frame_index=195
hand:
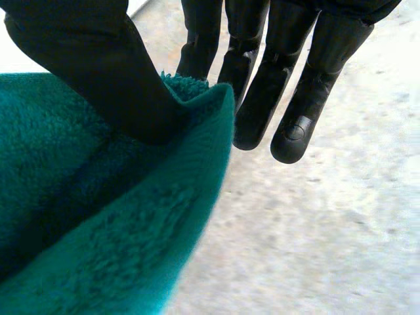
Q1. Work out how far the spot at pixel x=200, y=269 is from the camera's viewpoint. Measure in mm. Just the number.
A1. 612

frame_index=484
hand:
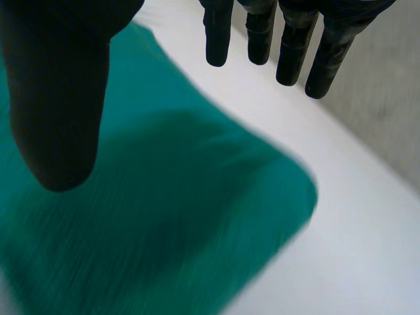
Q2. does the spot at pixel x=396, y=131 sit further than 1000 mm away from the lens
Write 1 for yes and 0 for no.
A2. 0

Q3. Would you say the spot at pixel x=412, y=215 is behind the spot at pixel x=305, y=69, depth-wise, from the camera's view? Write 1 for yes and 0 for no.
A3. 0

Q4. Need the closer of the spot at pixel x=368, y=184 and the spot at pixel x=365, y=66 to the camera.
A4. spot at pixel x=368, y=184

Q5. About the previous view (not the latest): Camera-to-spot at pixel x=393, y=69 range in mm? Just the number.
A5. 624

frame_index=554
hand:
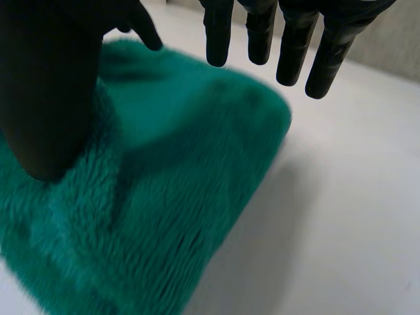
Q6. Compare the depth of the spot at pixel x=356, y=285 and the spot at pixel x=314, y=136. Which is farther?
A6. spot at pixel x=314, y=136

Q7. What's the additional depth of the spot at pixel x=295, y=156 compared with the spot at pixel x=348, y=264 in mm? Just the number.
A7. 100

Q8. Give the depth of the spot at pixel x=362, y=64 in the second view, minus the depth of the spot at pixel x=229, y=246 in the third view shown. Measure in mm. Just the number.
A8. 265

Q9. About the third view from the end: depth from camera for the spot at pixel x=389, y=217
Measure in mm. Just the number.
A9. 555

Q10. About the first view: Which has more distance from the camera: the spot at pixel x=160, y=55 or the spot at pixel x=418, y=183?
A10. spot at pixel x=160, y=55

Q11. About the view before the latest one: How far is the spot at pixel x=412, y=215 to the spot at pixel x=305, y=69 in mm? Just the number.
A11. 373

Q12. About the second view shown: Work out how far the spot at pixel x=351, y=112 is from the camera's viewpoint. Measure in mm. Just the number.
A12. 571

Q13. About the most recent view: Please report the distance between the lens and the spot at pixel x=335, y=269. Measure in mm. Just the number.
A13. 262

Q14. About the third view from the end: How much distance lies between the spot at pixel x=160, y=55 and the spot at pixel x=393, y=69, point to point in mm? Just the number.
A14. 623

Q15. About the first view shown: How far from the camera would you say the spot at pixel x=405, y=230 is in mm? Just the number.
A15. 543

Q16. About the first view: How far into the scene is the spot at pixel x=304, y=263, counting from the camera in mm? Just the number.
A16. 569

